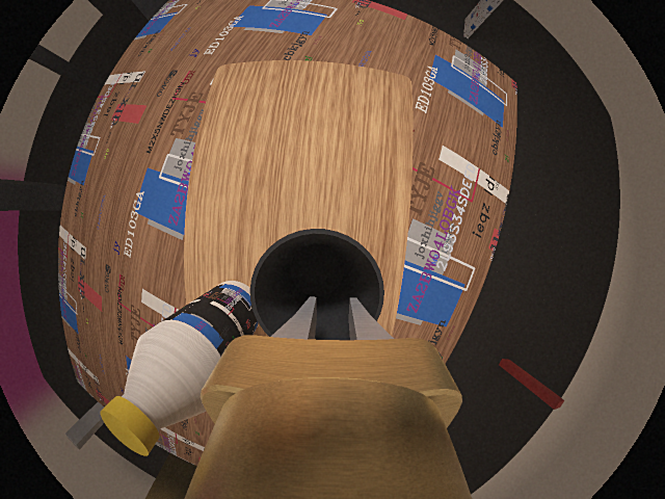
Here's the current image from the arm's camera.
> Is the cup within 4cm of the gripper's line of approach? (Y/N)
Y
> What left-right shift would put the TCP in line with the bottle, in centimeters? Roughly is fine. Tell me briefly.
Probably 8cm to the left.
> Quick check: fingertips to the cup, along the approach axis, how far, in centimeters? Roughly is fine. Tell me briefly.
The cup: 9cm.
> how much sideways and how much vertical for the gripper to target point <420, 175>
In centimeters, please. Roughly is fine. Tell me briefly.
Just 10cm to the right and 9cm up.
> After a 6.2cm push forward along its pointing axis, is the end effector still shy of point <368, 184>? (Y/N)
Y
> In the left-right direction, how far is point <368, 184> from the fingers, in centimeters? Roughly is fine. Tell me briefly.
4cm to the right.
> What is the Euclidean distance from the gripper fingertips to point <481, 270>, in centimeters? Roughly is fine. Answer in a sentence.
I'd put it at 22cm.
